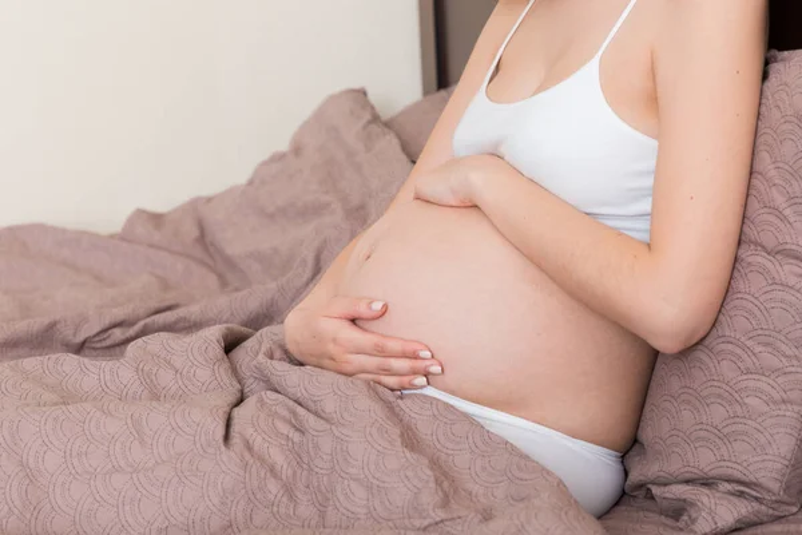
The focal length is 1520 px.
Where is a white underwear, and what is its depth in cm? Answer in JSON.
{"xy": [554, 454], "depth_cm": 149.5}
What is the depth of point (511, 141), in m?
1.566
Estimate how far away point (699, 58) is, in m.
1.373
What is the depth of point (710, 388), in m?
1.446
